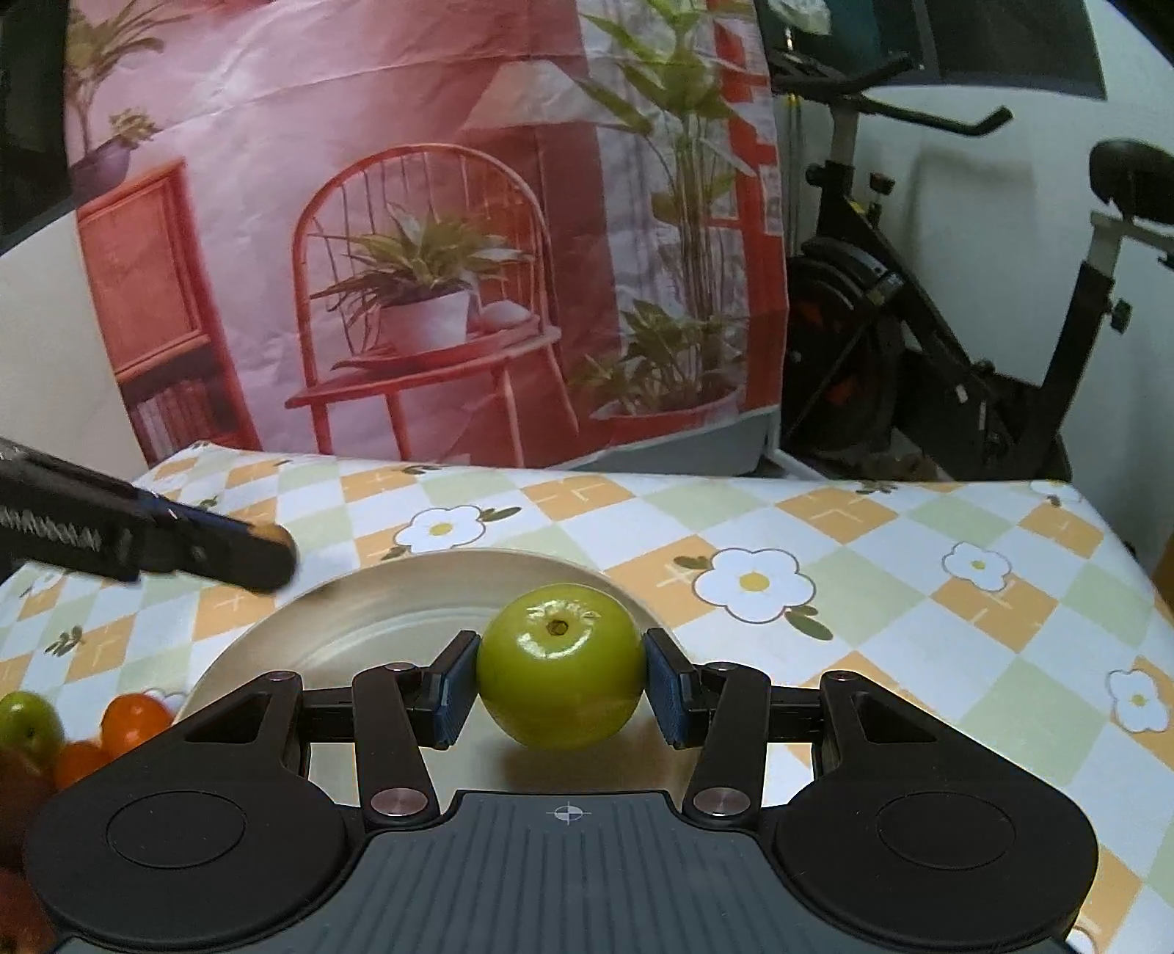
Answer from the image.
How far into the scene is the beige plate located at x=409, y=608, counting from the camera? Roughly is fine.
24 cm.

